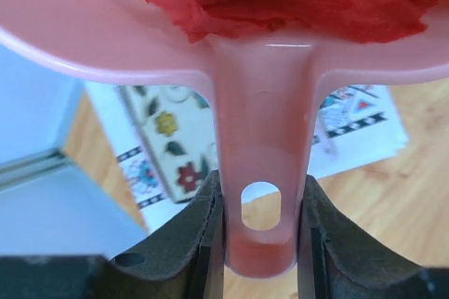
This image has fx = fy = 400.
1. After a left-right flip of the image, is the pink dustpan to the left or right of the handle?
right
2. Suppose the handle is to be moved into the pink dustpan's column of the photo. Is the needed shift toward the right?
no
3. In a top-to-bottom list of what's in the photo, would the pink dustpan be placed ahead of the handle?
yes
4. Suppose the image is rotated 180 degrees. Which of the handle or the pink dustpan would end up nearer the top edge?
the handle
